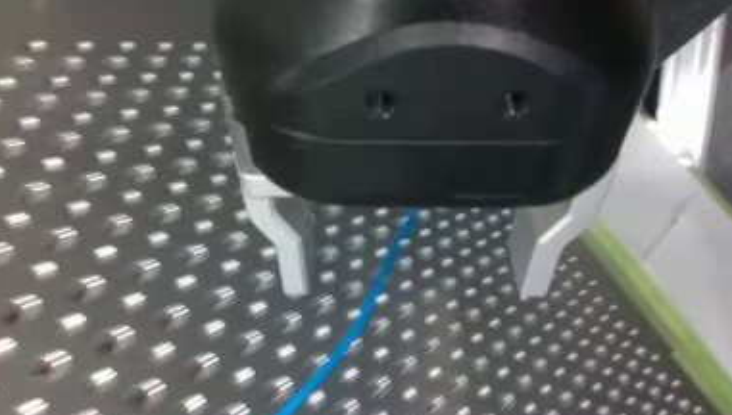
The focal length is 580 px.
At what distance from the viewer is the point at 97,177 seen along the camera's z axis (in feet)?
0.713

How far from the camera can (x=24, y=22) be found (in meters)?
0.240

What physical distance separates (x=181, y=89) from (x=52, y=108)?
5.8 cm

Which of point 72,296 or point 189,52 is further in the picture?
point 189,52

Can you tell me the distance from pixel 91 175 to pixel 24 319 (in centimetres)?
6.1

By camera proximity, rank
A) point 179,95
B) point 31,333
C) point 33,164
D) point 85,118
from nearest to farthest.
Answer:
1. point 31,333
2. point 33,164
3. point 85,118
4. point 179,95

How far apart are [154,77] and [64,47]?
1.41 inches

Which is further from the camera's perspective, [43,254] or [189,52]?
[189,52]

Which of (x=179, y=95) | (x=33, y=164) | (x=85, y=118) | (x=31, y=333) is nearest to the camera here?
(x=31, y=333)

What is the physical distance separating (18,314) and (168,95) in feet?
0.389

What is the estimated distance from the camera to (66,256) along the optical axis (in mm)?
193

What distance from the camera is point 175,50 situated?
0.918 feet

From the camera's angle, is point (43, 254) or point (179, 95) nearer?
point (43, 254)

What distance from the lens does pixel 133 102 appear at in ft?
0.807

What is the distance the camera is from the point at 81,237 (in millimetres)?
200

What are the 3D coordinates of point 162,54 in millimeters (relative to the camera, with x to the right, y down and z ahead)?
(-93, -70, 273)

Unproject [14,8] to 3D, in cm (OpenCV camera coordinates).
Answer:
(-14.2, -8.0, 24.1)

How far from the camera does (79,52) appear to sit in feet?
0.806

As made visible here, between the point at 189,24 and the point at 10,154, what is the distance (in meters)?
0.126

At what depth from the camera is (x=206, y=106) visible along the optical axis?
0.270 metres

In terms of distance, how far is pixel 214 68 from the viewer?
289 millimetres

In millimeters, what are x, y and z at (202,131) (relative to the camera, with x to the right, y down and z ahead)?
(-71, -33, 258)

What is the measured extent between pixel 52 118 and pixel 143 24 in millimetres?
80
